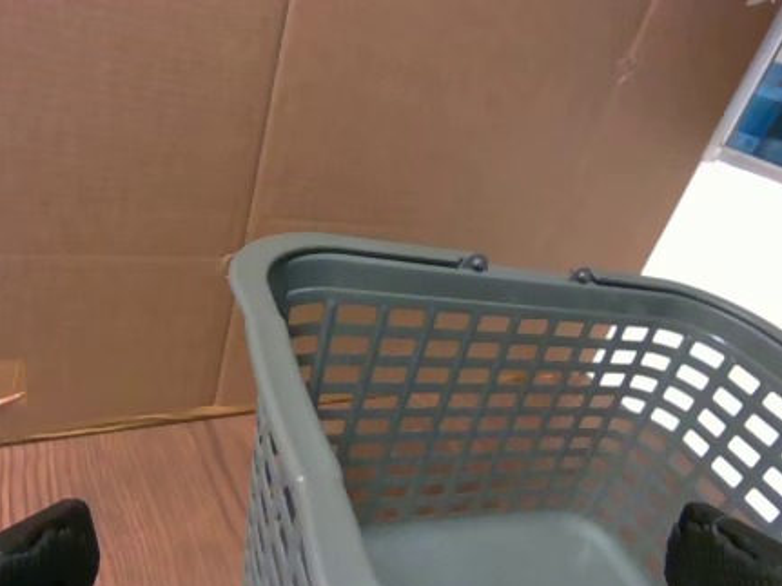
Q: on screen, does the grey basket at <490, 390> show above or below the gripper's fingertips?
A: Above
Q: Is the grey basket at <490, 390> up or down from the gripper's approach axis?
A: Down
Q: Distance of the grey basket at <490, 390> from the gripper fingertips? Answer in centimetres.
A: Roughly 36.4 cm
